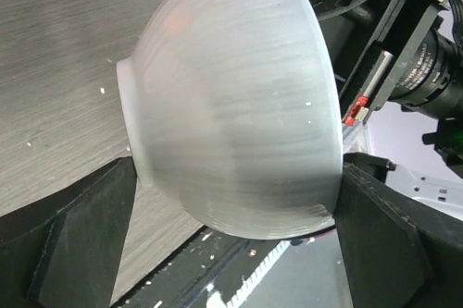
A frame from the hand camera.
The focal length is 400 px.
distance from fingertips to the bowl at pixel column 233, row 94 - 4 cm.
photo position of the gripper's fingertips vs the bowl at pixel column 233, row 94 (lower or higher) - Lower.
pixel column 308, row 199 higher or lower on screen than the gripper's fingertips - Lower.
